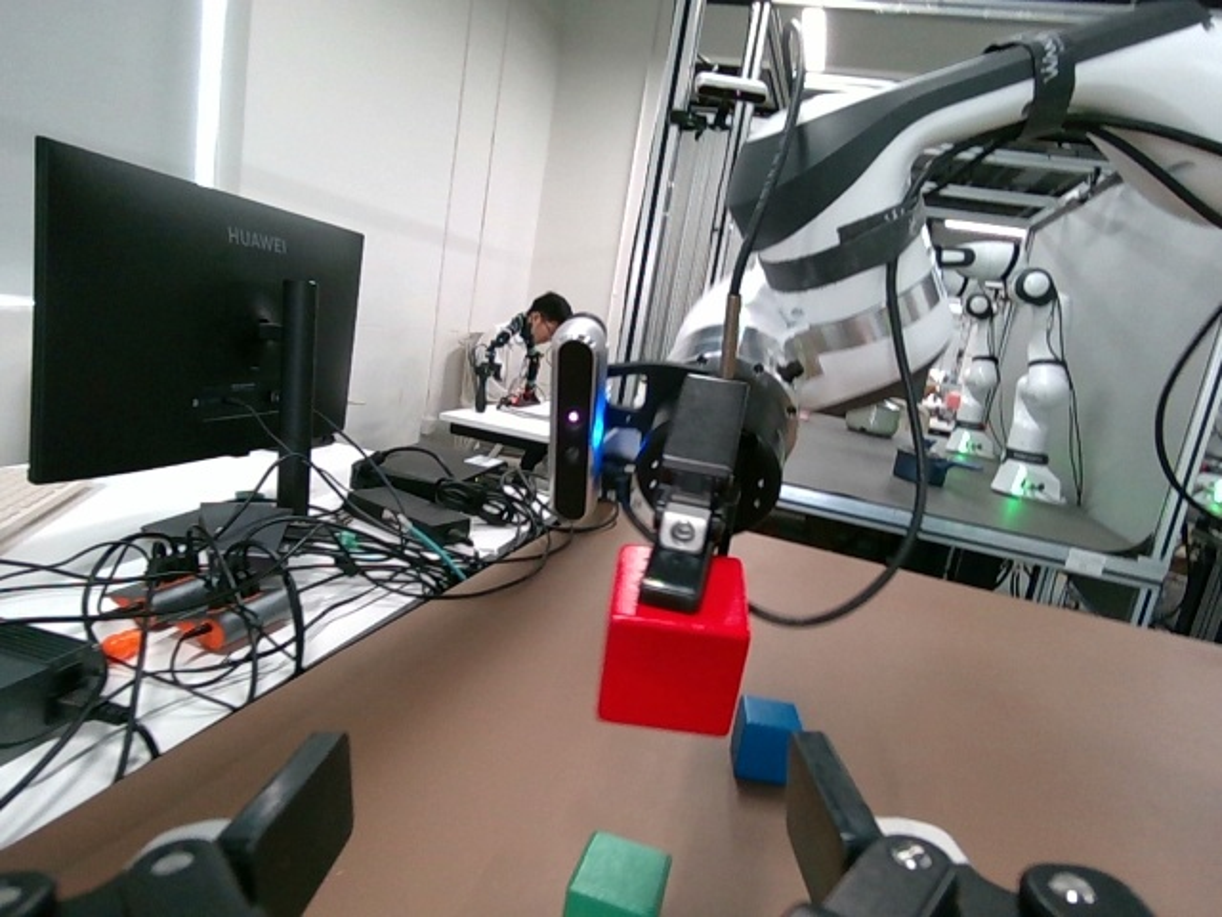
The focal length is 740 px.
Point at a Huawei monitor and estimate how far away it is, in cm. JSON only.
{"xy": [182, 318], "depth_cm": 84.3}
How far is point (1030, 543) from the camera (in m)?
1.89
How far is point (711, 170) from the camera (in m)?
1.42
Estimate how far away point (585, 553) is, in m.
1.13
